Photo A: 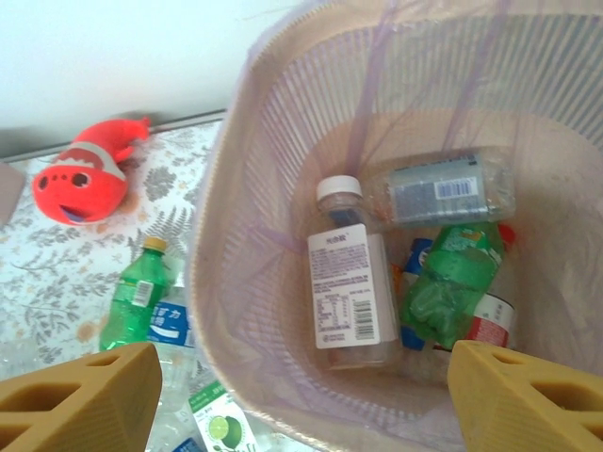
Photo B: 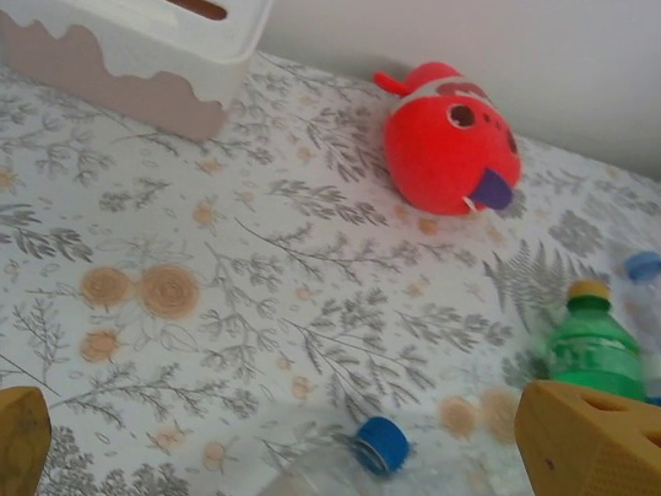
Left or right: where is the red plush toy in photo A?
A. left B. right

A.

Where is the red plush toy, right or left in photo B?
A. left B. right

B.

